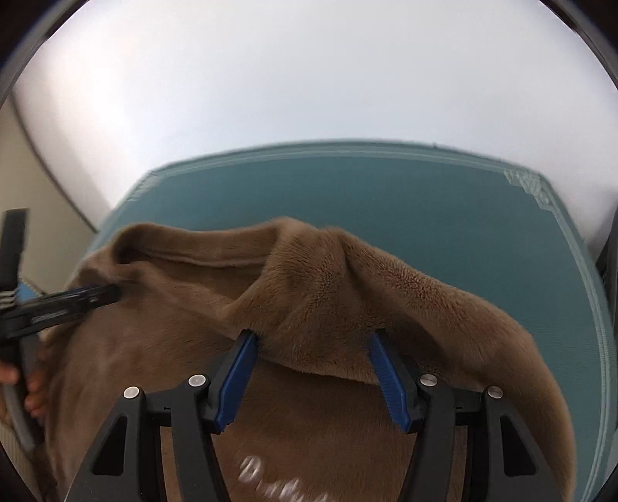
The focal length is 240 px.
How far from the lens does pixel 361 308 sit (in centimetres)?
11.1

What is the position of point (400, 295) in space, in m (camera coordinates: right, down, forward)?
(0.038, 0.014, 0.099)

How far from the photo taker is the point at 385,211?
0.22 metres

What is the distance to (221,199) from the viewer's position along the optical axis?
0.928 ft

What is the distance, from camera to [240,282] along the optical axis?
15.9 centimetres

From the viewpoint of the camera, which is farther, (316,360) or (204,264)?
(204,264)

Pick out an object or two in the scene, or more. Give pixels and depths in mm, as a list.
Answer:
- brown fleece garment [347,278]: 112 mm
- teal mat [425,201]: 220 mm

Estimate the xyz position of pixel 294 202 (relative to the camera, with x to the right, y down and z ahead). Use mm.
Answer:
(-19, -66, 249)

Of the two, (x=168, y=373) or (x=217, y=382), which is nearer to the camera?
(x=217, y=382)

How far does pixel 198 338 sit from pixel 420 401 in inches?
5.50

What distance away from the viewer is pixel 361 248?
109 mm

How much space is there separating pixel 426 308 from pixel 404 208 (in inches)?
5.94

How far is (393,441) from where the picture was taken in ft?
0.30

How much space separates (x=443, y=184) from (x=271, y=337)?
9.71 inches

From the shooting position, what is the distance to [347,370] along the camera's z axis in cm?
10.8

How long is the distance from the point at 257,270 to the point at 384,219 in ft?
0.41

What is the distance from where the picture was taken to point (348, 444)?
0.312ft

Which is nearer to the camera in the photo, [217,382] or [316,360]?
[217,382]
